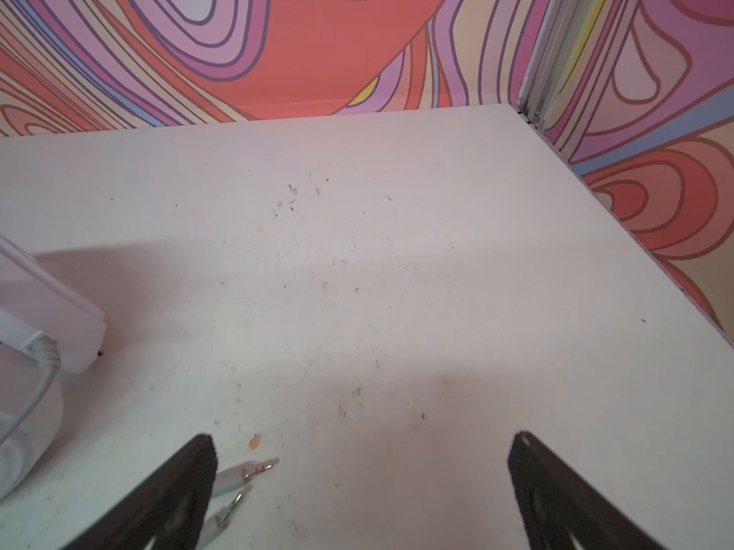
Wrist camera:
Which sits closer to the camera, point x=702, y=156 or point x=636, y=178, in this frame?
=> Point x=702, y=156 sits closer.
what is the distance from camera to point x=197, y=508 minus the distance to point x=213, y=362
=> Around -124 mm, I think.
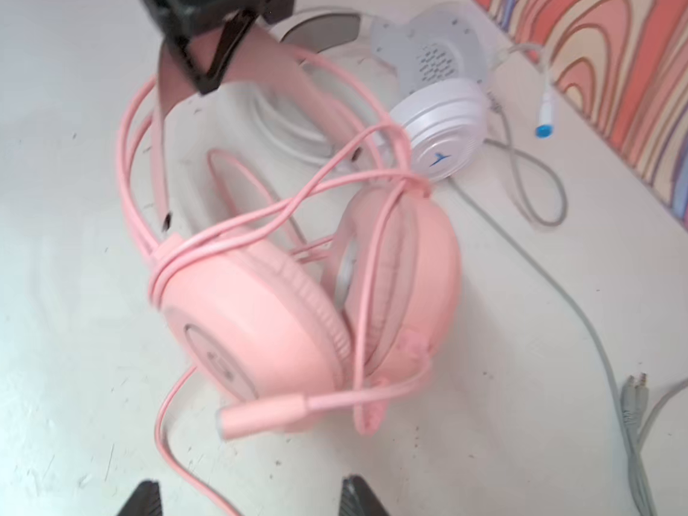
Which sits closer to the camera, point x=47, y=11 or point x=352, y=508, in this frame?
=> Point x=352, y=508 sits closer.
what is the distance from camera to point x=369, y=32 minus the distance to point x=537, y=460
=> Around 98 mm, I think.
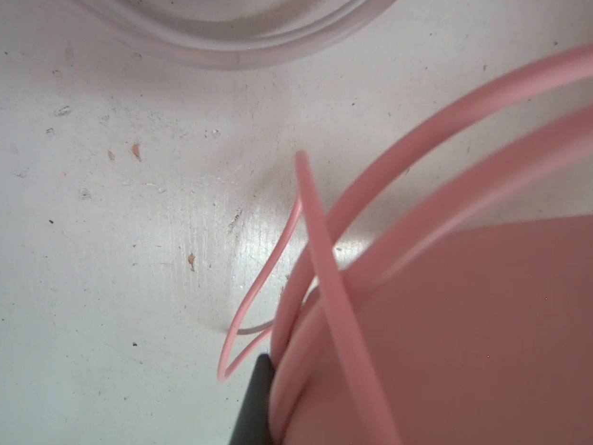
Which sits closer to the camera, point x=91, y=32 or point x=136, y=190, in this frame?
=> Point x=91, y=32 sits closer.
